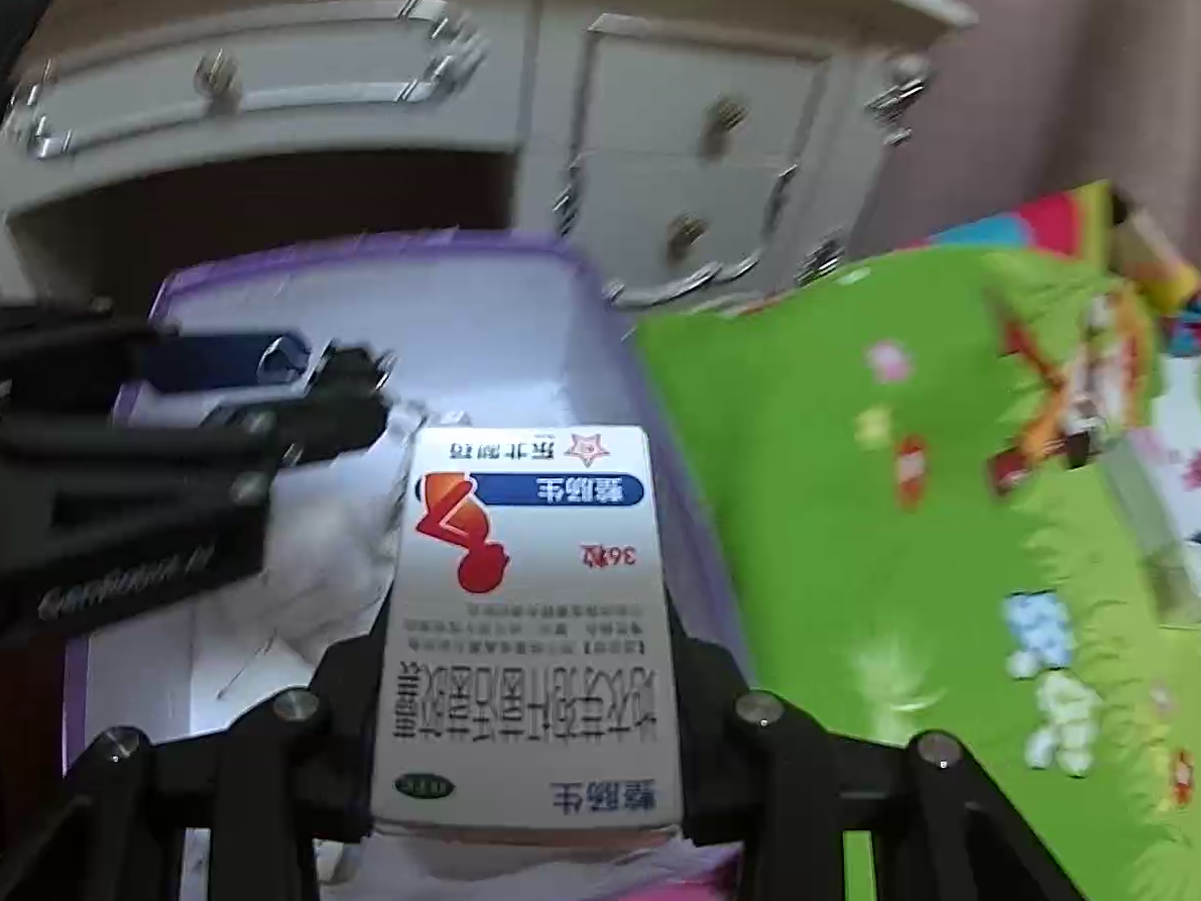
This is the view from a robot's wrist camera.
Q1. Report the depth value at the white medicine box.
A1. 84 mm

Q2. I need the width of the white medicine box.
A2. 40 mm

